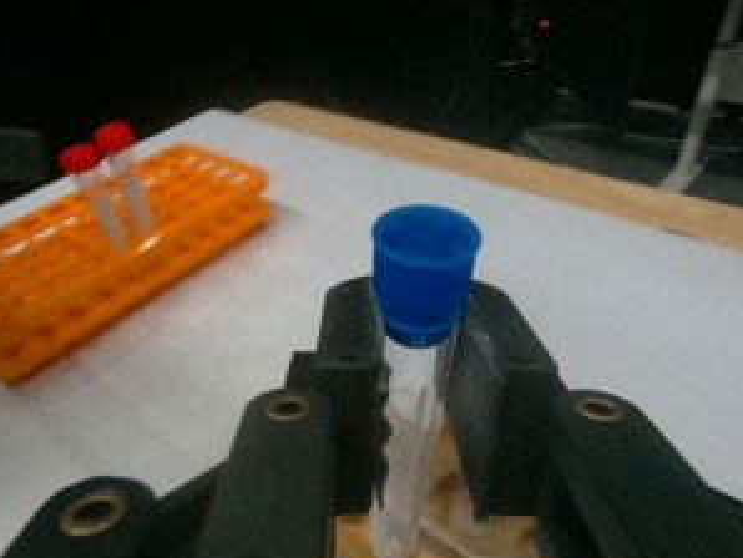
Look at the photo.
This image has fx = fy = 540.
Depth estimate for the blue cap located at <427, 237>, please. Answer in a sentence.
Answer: The depth of the blue cap located at <427, 237> is 0.073 meters.
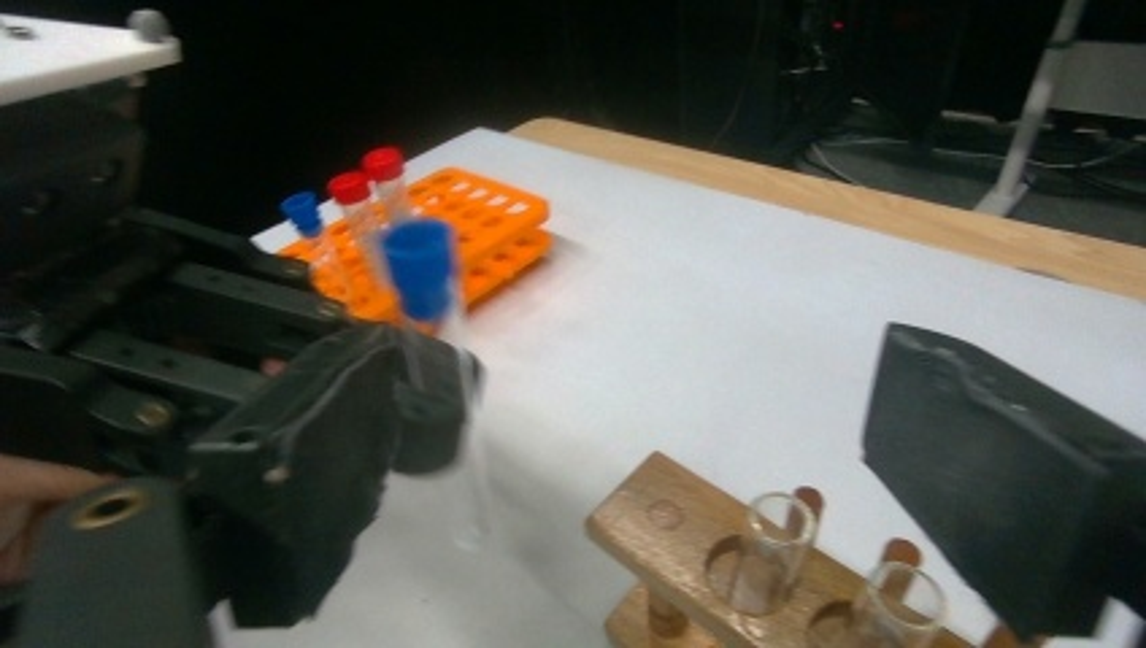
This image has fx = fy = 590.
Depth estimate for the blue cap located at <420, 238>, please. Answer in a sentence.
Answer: The depth of the blue cap located at <420, 238> is 0.127 meters.
